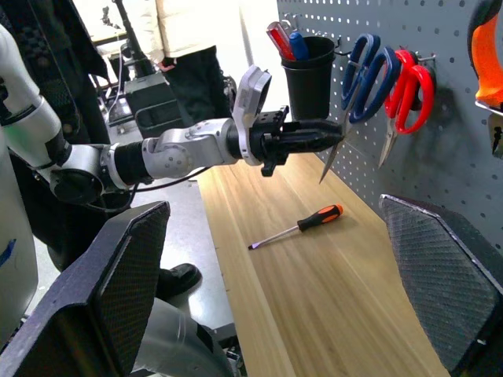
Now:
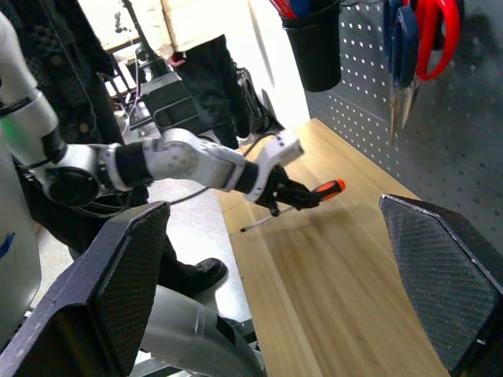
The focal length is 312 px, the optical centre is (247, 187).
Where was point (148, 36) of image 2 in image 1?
[141, 40]
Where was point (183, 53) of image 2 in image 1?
[174, 59]
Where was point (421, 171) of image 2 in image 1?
hidden
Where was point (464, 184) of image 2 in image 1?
hidden
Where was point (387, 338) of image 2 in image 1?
[355, 351]
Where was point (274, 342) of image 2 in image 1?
[255, 351]
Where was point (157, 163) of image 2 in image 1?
moved
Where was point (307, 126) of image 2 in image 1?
hidden
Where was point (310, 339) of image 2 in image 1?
[288, 350]
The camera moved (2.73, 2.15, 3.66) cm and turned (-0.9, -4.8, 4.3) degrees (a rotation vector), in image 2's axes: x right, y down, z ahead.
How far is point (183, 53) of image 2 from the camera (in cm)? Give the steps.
In image 1: (174, 59)
Lens distortion: small
Corrected for the turn = (174, 59) rotated by (0.9, 4.8, -4.3) degrees = (191, 60)
Disparity in x = 191 - 183 = 8 px, too small to triangulate
Depth ≈ 145.1 cm
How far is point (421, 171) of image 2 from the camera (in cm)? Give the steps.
In image 1: hidden, so can't triangulate
Depth ≈ 42.9 cm
